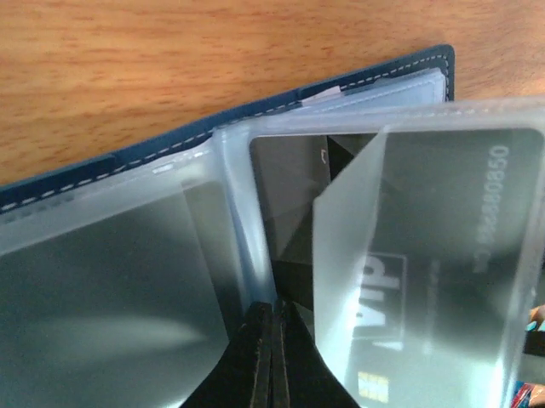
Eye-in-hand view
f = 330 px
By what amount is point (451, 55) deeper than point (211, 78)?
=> 1.3 inches.
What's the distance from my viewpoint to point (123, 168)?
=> 2.7 inches.
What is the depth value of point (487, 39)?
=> 4.5 inches.
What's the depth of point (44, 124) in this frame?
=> 2.4 inches.
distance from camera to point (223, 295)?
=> 3.5 inches.
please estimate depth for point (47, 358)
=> 2.7 inches.
